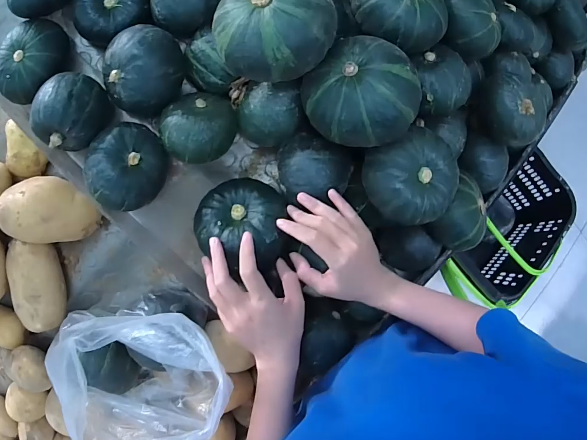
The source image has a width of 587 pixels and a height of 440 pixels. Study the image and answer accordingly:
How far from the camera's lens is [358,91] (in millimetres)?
285

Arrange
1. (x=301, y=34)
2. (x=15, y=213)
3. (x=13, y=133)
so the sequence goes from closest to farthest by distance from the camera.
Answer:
(x=301, y=34), (x=15, y=213), (x=13, y=133)

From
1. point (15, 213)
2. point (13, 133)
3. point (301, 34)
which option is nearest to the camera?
point (301, 34)

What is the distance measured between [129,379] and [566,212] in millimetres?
1336

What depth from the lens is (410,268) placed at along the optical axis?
462 mm

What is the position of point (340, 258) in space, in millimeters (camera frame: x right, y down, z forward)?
(47, 38, 354)

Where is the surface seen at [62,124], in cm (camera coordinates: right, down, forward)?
(-22.8, -9.5, 29.6)

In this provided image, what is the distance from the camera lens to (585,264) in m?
1.356

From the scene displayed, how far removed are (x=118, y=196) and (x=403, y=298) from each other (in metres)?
0.320

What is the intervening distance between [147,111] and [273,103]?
0.430 feet

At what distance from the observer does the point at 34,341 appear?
41.1 centimetres

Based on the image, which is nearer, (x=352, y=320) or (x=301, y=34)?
(x=301, y=34)

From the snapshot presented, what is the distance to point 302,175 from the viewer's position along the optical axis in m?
0.370

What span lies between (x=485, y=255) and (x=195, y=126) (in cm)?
125.3

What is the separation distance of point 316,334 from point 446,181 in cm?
22.1

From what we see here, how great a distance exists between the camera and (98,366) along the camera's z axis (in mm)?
350

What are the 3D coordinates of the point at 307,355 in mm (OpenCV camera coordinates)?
(16, 160, 404)

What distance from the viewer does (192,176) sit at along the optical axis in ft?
1.391

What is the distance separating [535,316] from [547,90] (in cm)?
126.1

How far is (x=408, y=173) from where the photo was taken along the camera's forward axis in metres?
0.337

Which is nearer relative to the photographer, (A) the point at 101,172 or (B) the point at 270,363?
(A) the point at 101,172

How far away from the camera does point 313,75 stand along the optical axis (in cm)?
31.1

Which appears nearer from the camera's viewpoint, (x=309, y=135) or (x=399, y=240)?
(x=309, y=135)
